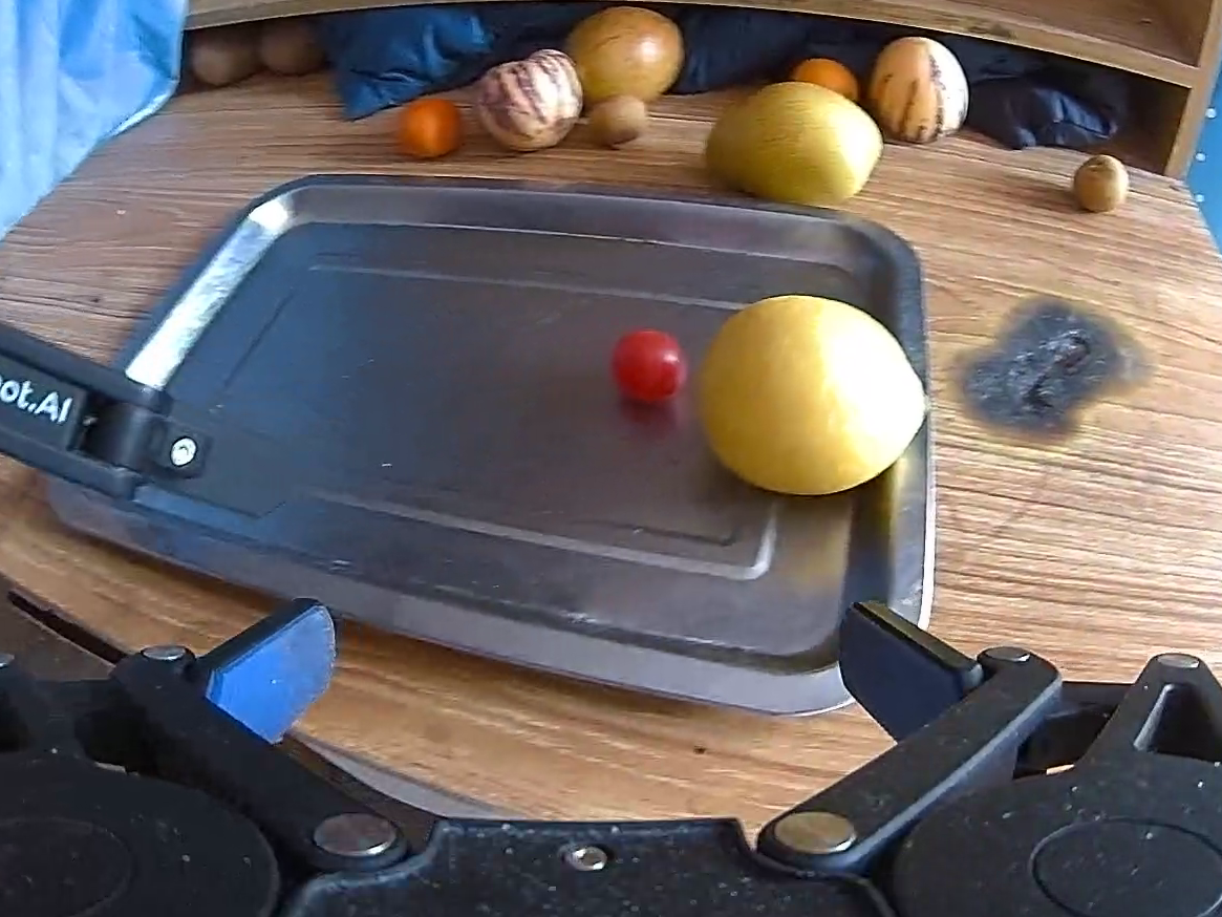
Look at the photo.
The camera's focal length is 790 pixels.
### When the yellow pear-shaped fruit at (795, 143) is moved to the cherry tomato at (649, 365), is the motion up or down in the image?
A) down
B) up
A)

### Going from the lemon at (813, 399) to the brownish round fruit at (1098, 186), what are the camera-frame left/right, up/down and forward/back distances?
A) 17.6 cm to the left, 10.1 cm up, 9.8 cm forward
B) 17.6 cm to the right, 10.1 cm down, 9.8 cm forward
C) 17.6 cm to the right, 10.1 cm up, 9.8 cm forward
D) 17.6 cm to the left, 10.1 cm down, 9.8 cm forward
C)

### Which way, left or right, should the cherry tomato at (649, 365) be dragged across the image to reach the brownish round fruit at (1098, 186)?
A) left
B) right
B)

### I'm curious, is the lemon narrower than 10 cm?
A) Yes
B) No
A)

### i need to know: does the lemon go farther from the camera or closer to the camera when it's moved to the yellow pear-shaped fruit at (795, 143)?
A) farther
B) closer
A)

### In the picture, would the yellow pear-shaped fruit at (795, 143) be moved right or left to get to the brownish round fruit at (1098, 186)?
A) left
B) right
B)

